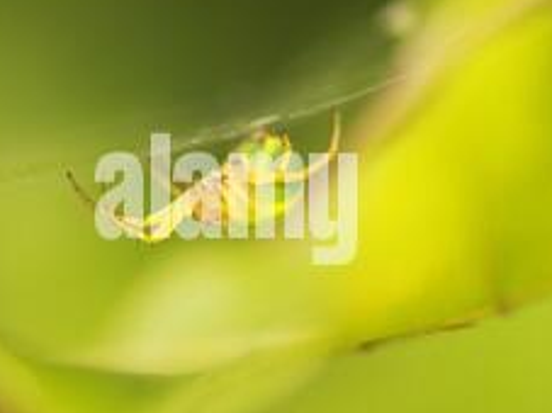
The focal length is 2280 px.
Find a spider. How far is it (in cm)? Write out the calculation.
Location: (232, 188)
Edge pixels: (117, 224), (336, 151)
Apparent size = sqrt((336 - 117)^2 + (224 - 151)^2) = 231 px
Actual size ≈ 1.0 cm
Distance = focal length * actual size / apparent size = 2280 * 1.0 / 231 = 9.9 cm
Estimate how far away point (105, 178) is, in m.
0.102
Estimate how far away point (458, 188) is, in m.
0.080
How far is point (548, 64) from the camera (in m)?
0.079
